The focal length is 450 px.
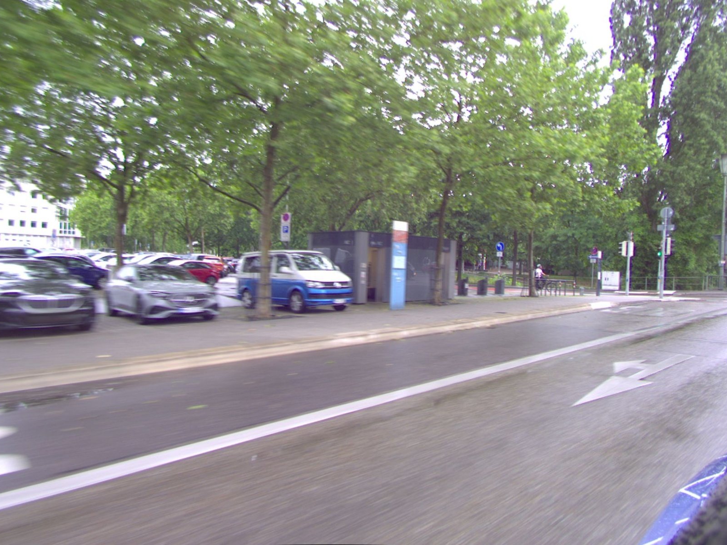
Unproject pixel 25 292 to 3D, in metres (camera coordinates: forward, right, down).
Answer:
(7.81, -6.15, 0.36)

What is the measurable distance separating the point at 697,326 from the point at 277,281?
38.8 ft

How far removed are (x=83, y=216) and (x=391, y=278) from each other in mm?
64721

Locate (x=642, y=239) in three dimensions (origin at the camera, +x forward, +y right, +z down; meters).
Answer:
(34.65, 20.39, -2.38)

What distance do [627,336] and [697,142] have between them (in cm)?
2838

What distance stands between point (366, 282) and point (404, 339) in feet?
33.5

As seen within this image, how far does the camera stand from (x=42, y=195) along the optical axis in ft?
65.4

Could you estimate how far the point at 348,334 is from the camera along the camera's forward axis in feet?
29.6

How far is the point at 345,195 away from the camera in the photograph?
111ft

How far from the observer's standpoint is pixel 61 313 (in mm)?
8084

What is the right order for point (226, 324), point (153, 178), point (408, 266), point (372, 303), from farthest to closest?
point (153, 178) > point (408, 266) > point (372, 303) > point (226, 324)

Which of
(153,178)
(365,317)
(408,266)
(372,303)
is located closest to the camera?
(365,317)

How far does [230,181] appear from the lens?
22.3 metres

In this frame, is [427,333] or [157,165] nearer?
[427,333]

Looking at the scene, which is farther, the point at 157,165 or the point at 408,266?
the point at 157,165

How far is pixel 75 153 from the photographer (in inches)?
596

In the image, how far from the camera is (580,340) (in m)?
9.97

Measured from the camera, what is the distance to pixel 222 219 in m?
57.5

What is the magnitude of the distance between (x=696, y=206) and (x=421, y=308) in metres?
30.5

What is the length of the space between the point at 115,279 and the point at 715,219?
38881mm

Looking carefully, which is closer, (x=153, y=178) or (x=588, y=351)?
(x=588, y=351)

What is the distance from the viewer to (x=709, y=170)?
1313 inches

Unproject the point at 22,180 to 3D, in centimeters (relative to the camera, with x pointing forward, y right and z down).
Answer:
(1929, -1538, -401)
